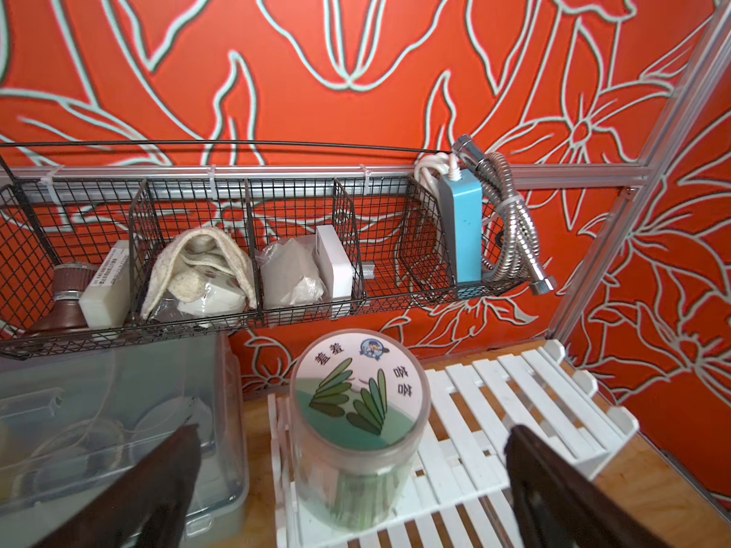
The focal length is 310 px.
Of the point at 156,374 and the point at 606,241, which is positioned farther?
the point at 606,241

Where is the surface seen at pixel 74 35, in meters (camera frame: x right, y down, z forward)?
(-0.274, -0.209, 0.268)

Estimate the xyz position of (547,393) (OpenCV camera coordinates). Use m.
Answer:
(0.179, 0.110, 0.318)

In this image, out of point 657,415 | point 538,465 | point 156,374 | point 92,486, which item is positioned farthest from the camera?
point 657,415

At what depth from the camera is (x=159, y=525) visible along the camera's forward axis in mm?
80

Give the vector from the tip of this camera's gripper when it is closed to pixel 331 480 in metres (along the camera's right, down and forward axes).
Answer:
(-0.014, 0.056, 0.071)

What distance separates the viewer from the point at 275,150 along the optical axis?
0.386 meters

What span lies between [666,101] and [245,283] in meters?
0.751

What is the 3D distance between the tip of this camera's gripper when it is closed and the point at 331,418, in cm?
7.6

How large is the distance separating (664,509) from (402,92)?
0.708 metres

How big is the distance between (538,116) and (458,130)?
5.61 inches

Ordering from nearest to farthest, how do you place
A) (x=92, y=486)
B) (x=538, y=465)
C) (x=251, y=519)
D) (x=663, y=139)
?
(x=538, y=465)
(x=92, y=486)
(x=251, y=519)
(x=663, y=139)

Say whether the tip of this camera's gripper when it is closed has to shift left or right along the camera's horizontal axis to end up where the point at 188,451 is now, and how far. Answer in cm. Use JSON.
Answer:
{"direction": "left", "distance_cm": 4.7}

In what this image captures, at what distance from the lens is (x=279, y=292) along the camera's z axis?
0.339m

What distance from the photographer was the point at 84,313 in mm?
259

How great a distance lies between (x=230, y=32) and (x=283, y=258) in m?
0.230

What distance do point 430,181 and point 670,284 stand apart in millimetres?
546

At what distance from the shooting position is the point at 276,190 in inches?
14.99

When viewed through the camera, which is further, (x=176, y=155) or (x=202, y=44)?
(x=176, y=155)

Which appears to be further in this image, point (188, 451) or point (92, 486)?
point (92, 486)

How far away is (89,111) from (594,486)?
45.5 centimetres

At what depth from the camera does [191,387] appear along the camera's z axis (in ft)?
1.100

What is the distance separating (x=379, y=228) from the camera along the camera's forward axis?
50.6cm

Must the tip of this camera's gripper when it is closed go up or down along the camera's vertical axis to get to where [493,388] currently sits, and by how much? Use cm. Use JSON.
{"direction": "down", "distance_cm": 5.5}

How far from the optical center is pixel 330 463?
159 mm

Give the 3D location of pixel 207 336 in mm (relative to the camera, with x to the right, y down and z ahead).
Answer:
(-210, 77, 397)

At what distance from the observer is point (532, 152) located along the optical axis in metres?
0.527
